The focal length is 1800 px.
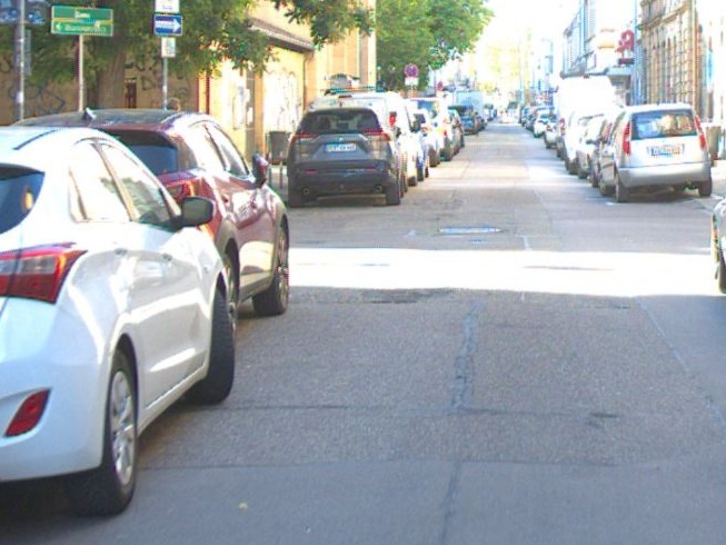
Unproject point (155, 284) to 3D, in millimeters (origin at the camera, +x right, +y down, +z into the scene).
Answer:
(-873, 43, 7784)

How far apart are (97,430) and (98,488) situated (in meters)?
0.27

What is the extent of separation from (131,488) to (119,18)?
76.3ft

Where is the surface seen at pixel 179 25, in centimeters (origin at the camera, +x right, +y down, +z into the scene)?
(-298, -385, 2949)

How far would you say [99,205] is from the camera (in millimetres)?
7409

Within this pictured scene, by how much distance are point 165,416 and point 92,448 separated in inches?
57.2

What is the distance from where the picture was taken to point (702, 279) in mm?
16256

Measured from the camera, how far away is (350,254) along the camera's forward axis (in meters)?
19.1

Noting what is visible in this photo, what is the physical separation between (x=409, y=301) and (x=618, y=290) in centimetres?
194

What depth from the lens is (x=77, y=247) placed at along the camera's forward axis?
7.00m

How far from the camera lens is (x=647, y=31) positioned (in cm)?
7078

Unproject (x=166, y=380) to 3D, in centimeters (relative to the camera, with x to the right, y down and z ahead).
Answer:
(-84, 44, 796)

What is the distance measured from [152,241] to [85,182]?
0.65 metres

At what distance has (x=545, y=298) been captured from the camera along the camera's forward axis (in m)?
14.6

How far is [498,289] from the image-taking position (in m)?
15.6

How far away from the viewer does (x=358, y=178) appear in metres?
29.7

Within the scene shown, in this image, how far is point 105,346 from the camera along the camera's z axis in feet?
22.4
